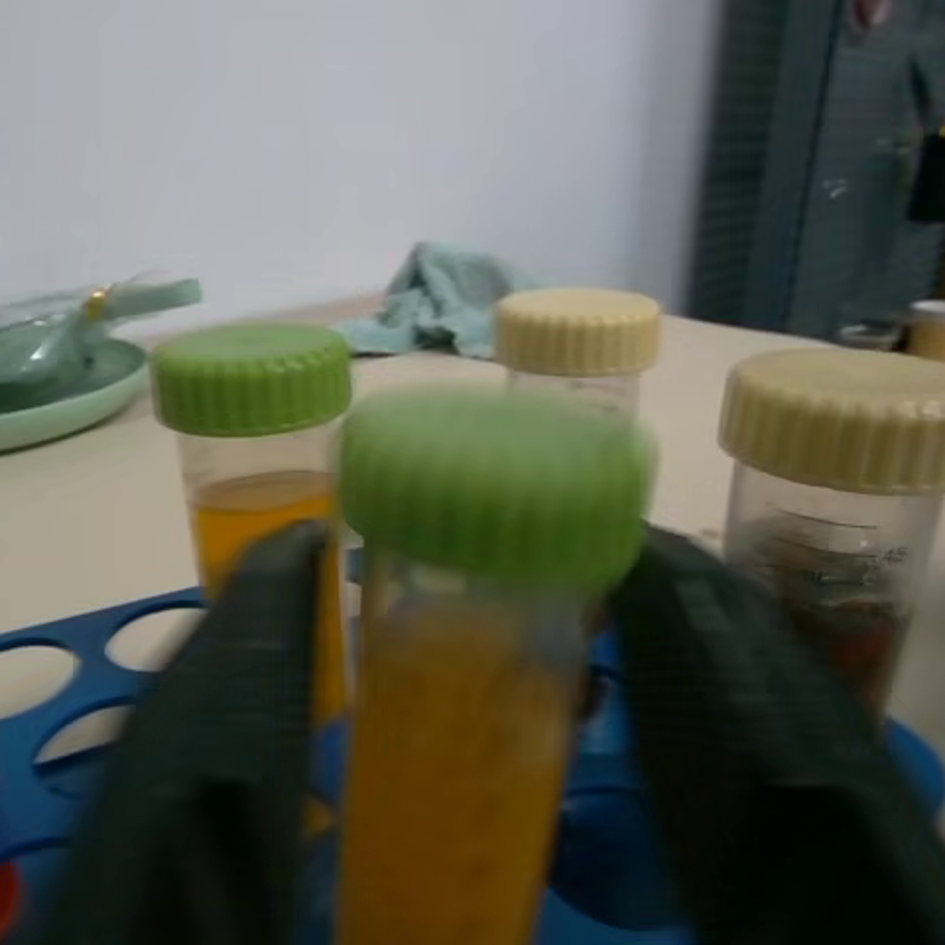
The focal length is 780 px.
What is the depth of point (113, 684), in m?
0.156
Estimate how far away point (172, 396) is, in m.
0.122
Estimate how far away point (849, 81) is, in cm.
105.0
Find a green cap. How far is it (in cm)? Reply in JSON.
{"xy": [237, 378], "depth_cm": 11.9}
